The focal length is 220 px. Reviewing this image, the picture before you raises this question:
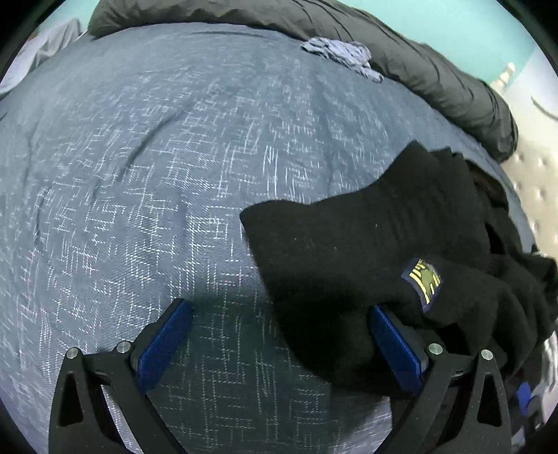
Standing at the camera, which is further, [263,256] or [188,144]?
[188,144]

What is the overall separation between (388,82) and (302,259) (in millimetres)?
621

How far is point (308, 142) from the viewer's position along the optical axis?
17.4 cm

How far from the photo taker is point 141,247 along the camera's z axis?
0.10 meters

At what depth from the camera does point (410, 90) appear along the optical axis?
464mm

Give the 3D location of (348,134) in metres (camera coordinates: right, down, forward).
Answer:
(0.074, -0.112, 0.205)

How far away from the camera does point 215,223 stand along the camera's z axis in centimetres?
11.5

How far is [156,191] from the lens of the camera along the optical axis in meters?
0.11

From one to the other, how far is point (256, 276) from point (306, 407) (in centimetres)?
7.6

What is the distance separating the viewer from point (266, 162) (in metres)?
0.15

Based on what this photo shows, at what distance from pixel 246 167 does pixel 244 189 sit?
0.064 ft

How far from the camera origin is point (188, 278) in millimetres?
98

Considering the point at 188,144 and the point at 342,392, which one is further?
the point at 188,144

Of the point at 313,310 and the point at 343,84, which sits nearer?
the point at 313,310

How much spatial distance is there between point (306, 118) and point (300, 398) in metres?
0.23

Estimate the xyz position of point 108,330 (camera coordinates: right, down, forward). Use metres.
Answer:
(-0.085, 0.046, 0.073)

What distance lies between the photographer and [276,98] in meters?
0.20
